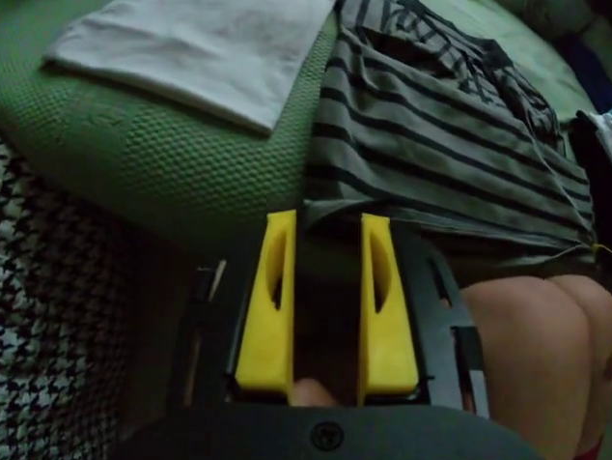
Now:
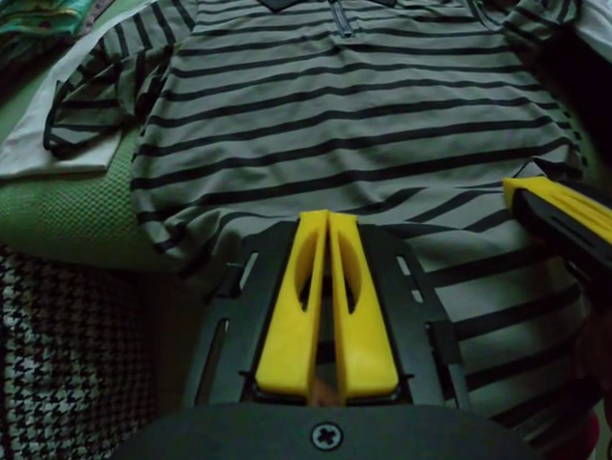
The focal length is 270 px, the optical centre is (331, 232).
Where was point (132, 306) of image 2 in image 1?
[135, 280]
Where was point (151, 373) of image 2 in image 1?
[132, 359]
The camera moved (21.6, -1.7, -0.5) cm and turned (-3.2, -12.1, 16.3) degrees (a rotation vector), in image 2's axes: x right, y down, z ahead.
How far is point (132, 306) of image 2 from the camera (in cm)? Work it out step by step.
In image 1: (135, 280)
Lens distortion: too large to triangulate
Depth by eye ≈ 50.3 cm
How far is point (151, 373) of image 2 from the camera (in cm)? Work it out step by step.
In image 1: (132, 359)
Lens distortion: too large to triangulate
Depth by eye ≈ 52.0 cm
